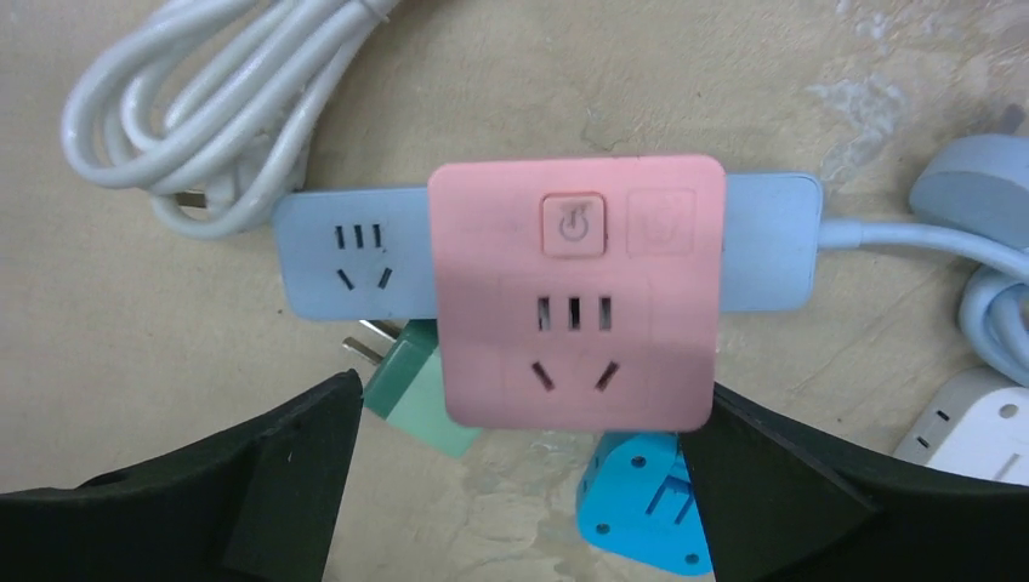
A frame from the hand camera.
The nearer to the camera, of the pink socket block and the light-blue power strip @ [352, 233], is the pink socket block.
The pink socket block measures 2.3 inches across.
